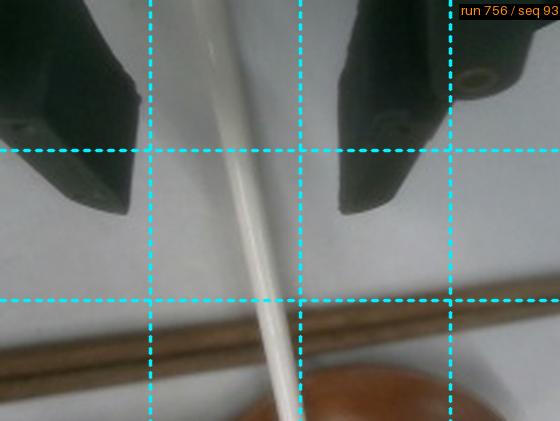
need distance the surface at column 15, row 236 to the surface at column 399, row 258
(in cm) around 9.7 cm
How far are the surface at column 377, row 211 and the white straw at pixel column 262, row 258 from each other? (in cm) around 3.1 cm
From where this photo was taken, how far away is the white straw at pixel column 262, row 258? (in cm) around 13.4 cm
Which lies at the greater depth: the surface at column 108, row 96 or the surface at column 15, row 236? the surface at column 15, row 236
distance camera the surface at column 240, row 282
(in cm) around 13.5 cm
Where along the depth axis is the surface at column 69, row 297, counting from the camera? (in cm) around 13.6 cm
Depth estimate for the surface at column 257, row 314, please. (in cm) around 13.5 cm
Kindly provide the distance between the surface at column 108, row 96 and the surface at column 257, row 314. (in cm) around 7.0 cm
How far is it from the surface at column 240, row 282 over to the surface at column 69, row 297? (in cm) around 4.4 cm
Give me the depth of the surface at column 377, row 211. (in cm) around 13.3 cm
